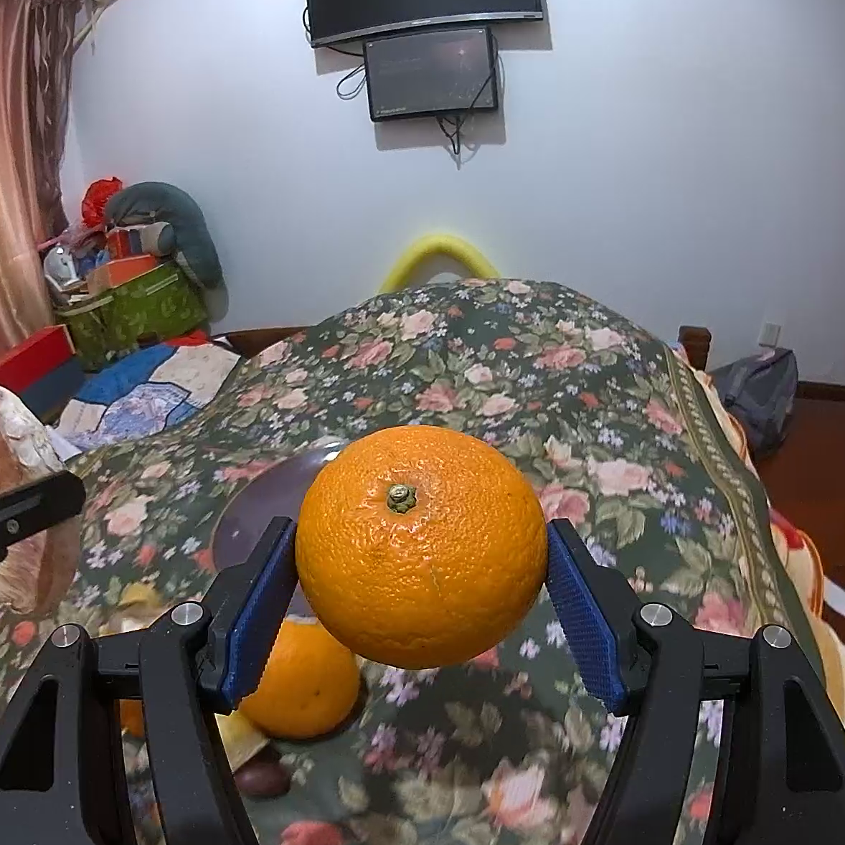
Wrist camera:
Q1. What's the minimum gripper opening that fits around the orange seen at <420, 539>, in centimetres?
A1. 6.0 cm wide.

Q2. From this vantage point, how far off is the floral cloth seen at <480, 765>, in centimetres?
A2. It's roughly 15.6 cm from the lens.

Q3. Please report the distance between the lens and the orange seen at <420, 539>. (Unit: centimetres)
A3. Around 9.2 cm.

